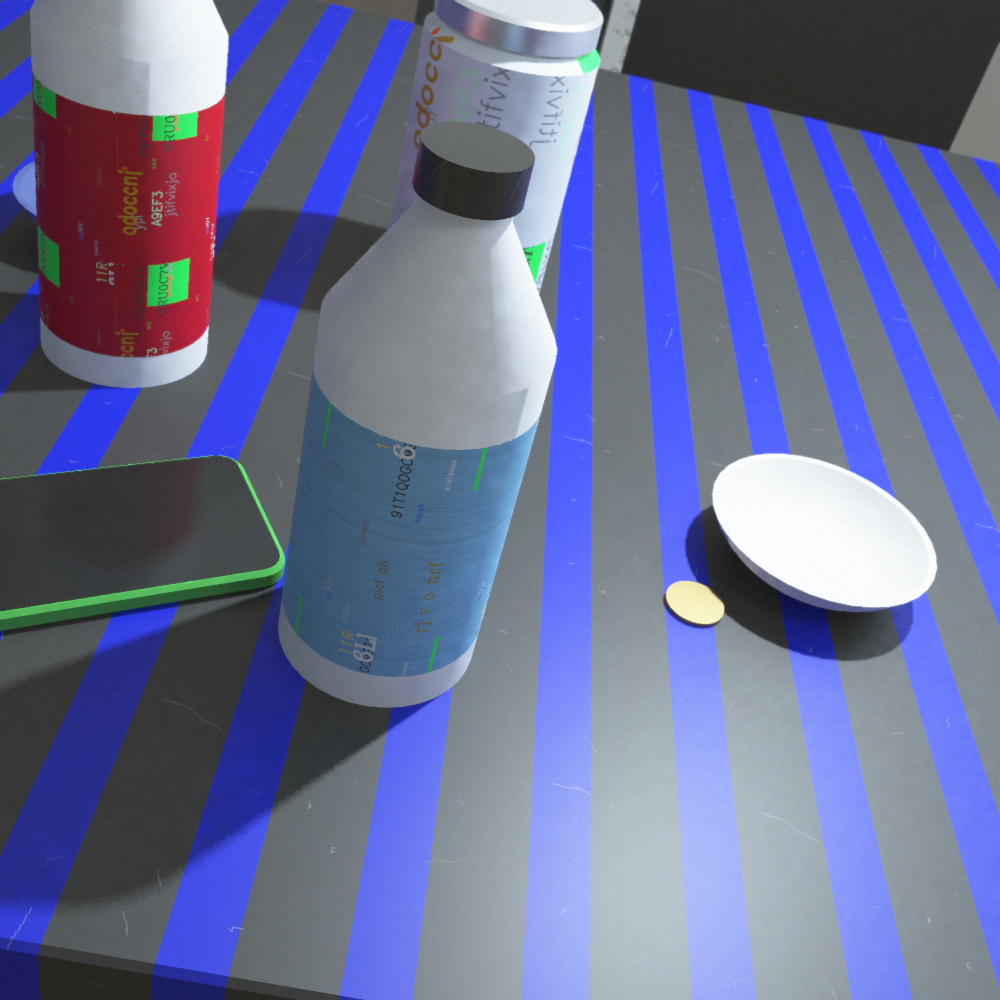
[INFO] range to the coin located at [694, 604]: 457 millimeters
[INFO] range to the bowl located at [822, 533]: 508 millimeters
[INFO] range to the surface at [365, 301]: 315 millimeters
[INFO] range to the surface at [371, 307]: 313 millimeters
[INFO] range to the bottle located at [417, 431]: 318 millimeters
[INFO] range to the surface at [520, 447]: 340 millimeters
